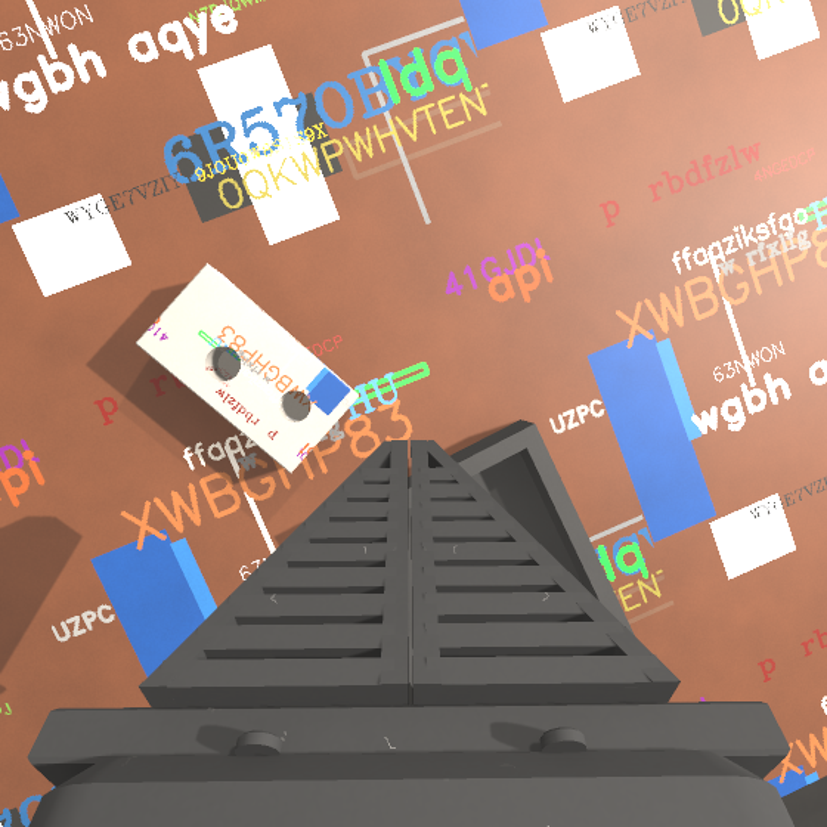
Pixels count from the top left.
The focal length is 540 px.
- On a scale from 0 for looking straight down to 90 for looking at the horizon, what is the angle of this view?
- 7°
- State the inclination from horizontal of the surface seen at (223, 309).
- 0°
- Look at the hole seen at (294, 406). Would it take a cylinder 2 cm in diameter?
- no
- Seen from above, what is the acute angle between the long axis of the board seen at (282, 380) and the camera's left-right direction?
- 42°
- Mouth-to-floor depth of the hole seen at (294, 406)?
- 1 cm
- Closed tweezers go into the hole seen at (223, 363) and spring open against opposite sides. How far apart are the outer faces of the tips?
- 1 cm
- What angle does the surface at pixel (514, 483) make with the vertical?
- 90°
